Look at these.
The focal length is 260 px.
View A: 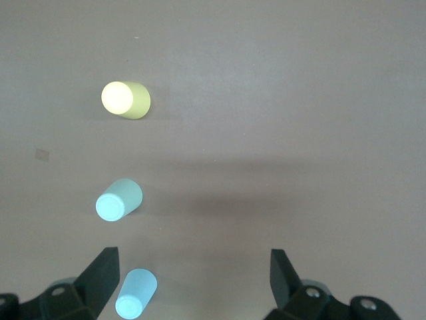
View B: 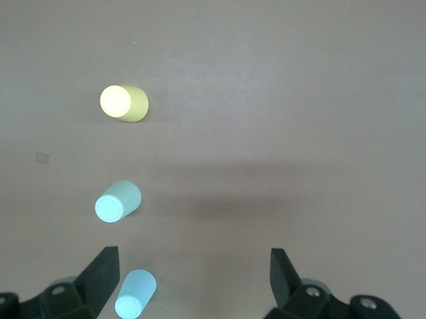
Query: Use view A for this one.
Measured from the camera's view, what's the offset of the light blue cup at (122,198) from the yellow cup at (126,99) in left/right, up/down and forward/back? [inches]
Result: left 0.9, down 7.0, forward 1.6
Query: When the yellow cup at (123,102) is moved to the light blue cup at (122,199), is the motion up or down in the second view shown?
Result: down
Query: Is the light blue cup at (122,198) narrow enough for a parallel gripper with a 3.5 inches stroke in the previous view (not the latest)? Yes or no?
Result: Yes.
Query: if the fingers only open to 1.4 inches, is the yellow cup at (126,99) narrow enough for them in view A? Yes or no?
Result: No.
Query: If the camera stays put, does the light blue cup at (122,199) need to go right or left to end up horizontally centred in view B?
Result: right
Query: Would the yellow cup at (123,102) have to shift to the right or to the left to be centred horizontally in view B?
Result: right
